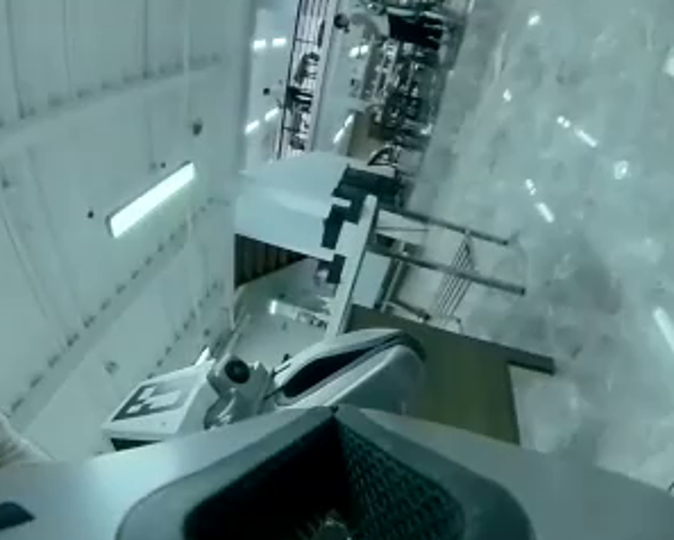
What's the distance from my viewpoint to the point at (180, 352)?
Maybe 4.6 metres.
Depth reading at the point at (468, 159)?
It's 3.0 metres away.
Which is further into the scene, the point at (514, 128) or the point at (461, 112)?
That would be the point at (461, 112).
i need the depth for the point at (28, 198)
Depth: 1.8 metres.
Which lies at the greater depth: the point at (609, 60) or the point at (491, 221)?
That's the point at (491, 221).
